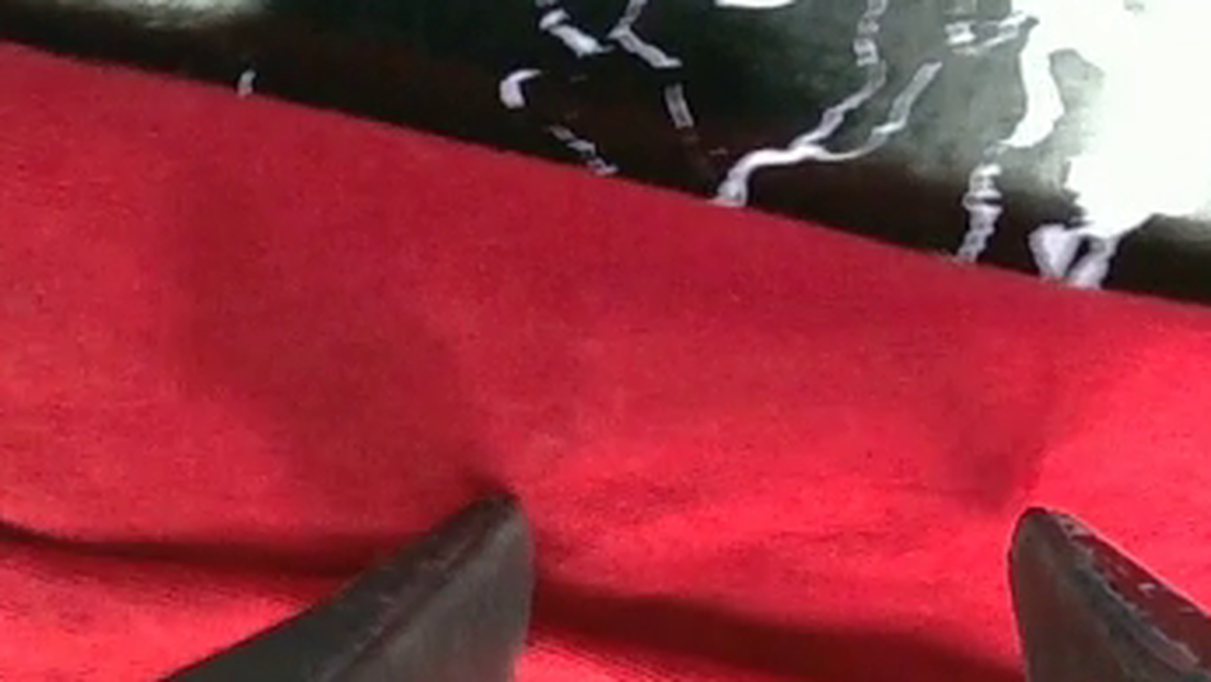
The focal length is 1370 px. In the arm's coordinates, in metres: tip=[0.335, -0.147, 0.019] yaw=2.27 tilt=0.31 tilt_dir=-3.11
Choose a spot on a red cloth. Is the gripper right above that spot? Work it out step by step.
Red cloth: pixel (54, 365)
Where the gripper would land: (758, 525)
Error right in the image ≈ -0.066 m
Error up in the image ≈ 0.028 m
Image right, in the arm's axes = (cos(yaw), sin(yaw)) = (cos(2.27), sin(2.27)) = (-0.644, 0.765)
Image up, in the arm's axes = (-sin(yaw), cos(yaw)) = (-0.765, -0.644)
Move = error right × image right + error up × image up = -0.066 × (-0.644, 0.765) + 0.028 × (-0.765, -0.644) = (0.021, -0.069) m
New position = tip + move = (0.335, -0.147) + (0.021, -0.069) = (0.356, -0.216) m
Distance to move = √(0.021² + (-0.069)²) = 0.072 m
Lined up (within 0.02 m)? 0.072 ≥ 0.02, so no
